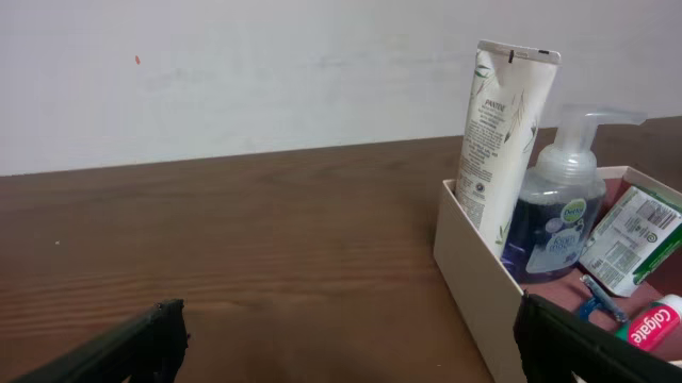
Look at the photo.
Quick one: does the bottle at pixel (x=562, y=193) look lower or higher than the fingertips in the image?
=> In the image, the bottle at pixel (x=562, y=193) appears higher than the fingertips.
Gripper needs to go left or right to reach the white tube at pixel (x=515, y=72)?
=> Right.
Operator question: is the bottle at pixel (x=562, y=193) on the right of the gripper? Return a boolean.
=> true
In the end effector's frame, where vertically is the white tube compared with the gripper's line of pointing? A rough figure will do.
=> The white tube is 4 centimeters up.
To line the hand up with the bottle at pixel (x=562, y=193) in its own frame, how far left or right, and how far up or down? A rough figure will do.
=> Go 18 centimeters right and 5 centimeters down.
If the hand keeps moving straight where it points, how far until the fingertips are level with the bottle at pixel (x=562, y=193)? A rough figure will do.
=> 18 centimeters in the pointing direction.
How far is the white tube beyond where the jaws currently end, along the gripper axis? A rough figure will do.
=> About 18 centimeters.
